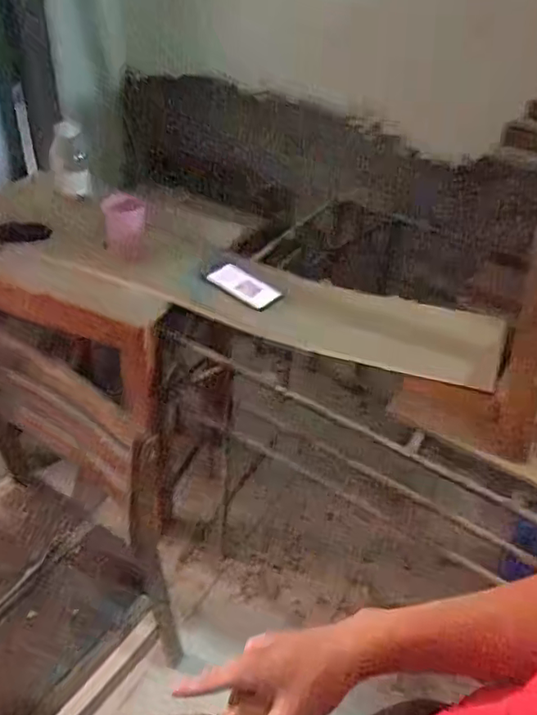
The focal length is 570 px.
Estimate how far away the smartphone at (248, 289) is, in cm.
115.6
